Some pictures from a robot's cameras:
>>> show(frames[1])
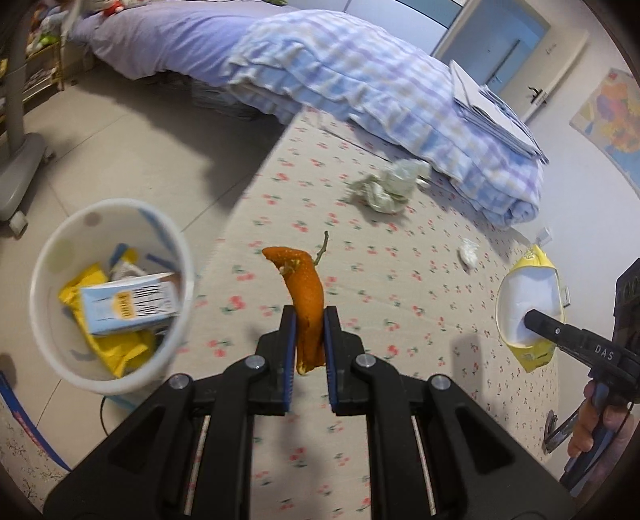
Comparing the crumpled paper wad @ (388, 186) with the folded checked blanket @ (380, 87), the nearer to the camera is the crumpled paper wad.
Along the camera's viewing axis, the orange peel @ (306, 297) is one hundred thirteen millimetres out.
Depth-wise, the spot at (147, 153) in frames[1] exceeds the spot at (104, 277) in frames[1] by three hundred forty-eight millimetres.
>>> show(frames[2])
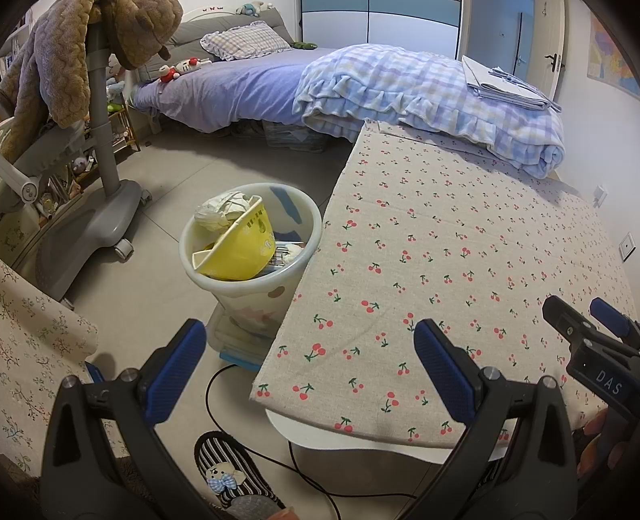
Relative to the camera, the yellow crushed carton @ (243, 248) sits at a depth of two hundred eighty millimetres.
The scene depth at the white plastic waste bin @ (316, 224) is two hundred ninety-three millimetres.
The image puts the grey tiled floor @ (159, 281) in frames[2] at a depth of five hundred ninety-two millimetres.
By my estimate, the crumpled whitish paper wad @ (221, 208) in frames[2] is three hundred nine millimetres from the camera.
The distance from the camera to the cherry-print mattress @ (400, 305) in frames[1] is two hundred fifty-five millimetres.
